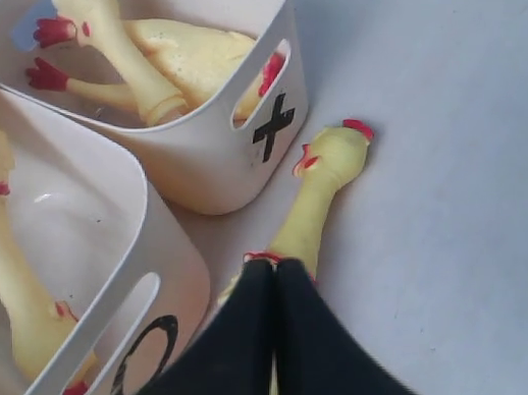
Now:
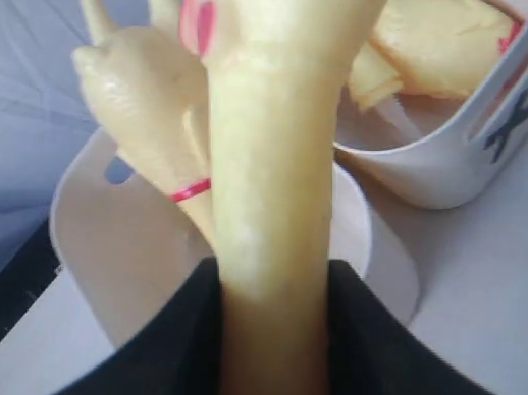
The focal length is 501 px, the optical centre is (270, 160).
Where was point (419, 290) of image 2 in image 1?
[212, 289]
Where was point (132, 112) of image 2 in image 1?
out of view
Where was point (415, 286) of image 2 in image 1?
[207, 283]
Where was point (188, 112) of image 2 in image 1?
out of view
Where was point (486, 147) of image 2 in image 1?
[255, 141]
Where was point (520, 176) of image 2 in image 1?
[290, 179]
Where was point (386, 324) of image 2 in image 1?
on the gripper
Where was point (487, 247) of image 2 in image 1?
[269, 241]
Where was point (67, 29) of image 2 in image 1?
out of view
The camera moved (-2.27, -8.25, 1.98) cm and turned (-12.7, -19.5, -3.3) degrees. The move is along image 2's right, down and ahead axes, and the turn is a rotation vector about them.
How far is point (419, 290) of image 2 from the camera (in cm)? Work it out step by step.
Match in image 1: (212, 289)
Lens distortion: small
Without the rotation = (212, 289) rotated by (12.7, 19.5, 3.3) degrees = (380, 177)
Disparity in y = 177 − 290 = -113 px
Pixels from centre = 177 − 160 = 17 px
Depth = (focal length × move down − pixels from centre × move ahead) / disparity = (501 × (-8.25) − 17 × 1.98) / (-113) = (-4133.25 − 33.66) / (-113) = -4166.91 / (-113) = 36.9 cm
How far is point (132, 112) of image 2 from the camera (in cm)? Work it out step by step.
Match in image 1: out of view, so can't triangulate
Estimated depth ≈ 32.4 cm
